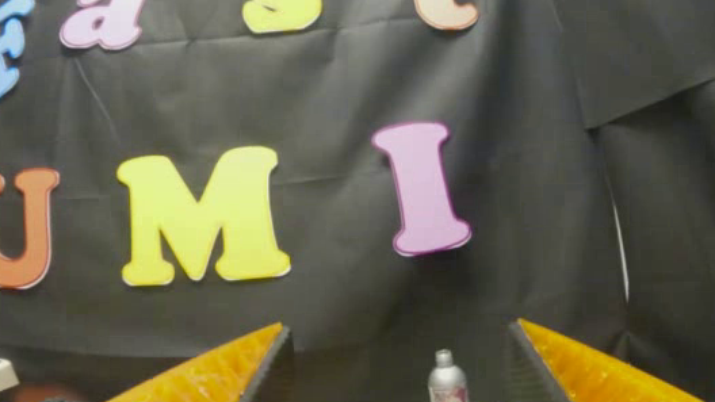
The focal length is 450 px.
Check whether the distance from the camera to the spot at (387, 261) exceeds 200 centimetres. Write 1 for yes and 0 for no.
0
If you measured straight from the spot at (543, 148) to the spot at (359, 358) with a ruler, what would you get?
65.6 centimetres
What's the depth of the spot at (568, 264) in this frame?
89.7 centimetres
How far from the camera would you say the spot at (675, 8) is?
57.4 centimetres
Determine whether the spot at (458, 270) is located at a distance greater than 210 centimetres from the camera. Write 1 for yes and 0 for no.
0
